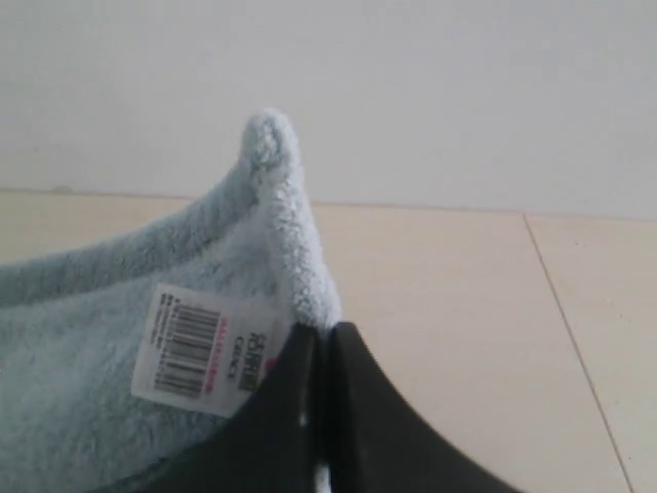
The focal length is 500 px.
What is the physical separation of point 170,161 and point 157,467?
46.7 cm

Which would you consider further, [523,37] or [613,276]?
[613,276]

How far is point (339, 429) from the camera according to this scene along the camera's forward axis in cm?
8.5

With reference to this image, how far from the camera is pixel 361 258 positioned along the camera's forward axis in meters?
0.624

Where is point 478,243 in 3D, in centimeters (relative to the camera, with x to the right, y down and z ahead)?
(19.8, 2.4, 66.2)

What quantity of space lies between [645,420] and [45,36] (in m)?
0.687

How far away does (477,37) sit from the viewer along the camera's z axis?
47.9 centimetres

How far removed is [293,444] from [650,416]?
59.0cm

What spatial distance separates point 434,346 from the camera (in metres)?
0.554

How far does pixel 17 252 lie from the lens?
58.1cm

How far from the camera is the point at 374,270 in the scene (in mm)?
614

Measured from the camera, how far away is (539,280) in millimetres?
631

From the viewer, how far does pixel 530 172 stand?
629 mm

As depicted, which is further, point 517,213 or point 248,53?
point 517,213

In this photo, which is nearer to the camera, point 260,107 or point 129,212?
point 260,107

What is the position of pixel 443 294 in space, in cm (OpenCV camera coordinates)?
(13.9, 8.2, 60.1)

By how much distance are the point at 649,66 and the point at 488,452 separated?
0.413m

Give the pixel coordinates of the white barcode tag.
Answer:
(204, 350)
